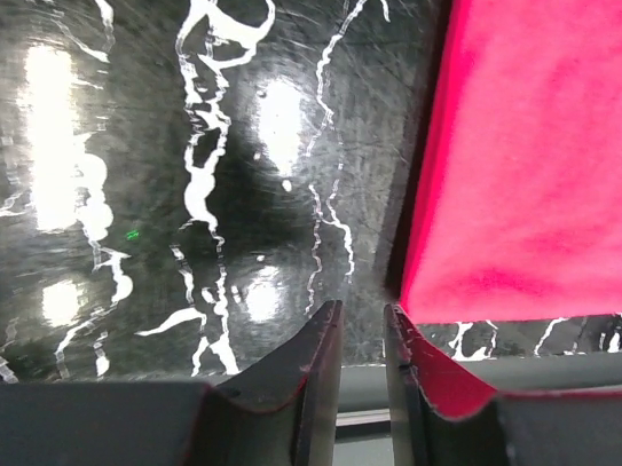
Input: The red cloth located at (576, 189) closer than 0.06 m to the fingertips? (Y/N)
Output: N
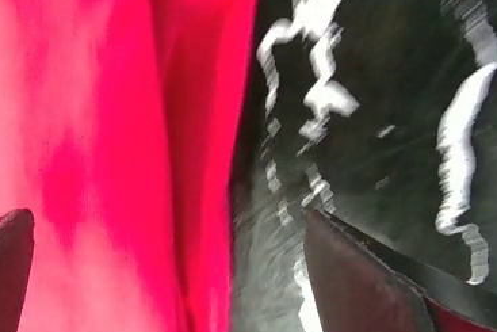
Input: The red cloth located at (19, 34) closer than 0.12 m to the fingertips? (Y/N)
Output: Y
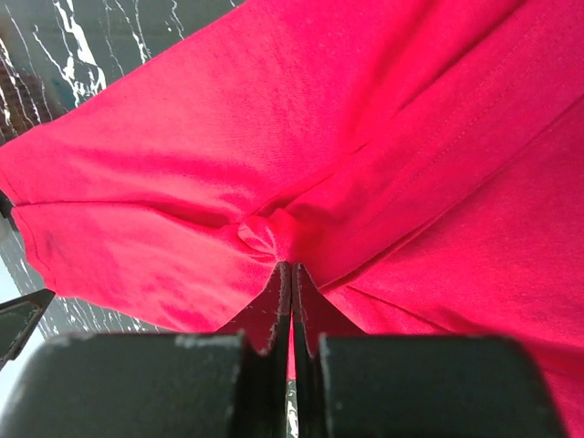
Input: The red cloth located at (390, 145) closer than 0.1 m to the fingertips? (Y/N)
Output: Y
